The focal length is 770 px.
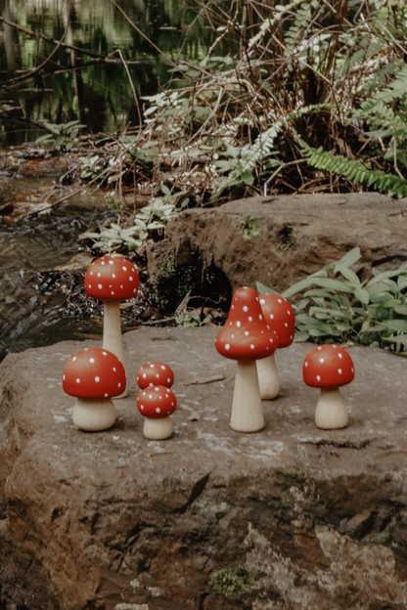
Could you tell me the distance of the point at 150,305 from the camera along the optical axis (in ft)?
19.6

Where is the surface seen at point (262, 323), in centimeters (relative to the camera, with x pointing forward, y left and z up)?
(284, -22, -7)

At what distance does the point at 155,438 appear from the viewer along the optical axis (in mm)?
2871

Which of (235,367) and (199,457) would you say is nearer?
(199,457)

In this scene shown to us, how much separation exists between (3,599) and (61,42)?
471 centimetres

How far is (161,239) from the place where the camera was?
673cm

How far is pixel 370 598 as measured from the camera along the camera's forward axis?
2762 millimetres

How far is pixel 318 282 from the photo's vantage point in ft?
14.0

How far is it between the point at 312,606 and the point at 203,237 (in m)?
3.38

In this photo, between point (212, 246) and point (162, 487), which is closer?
point (162, 487)

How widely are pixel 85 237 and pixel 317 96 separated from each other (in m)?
2.44

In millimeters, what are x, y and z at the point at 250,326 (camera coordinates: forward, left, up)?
(2793, -173, -80)

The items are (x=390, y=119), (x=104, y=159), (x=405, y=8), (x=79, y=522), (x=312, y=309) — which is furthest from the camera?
(x=104, y=159)

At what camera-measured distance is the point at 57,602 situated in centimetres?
282

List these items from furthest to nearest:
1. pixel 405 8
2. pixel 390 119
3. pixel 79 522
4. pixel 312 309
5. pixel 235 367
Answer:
pixel 405 8 → pixel 390 119 → pixel 312 309 → pixel 235 367 → pixel 79 522

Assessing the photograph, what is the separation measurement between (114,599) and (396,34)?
18.4 feet

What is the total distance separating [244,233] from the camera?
5.23 metres

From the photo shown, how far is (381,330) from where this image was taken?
4.20m

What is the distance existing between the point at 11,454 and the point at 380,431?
1474 millimetres

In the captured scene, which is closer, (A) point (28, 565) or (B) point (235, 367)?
(A) point (28, 565)

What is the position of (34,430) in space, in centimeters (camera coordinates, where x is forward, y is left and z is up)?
(296, 65, -49)

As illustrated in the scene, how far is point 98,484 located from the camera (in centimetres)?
266

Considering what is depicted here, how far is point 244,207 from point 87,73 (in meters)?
10.3
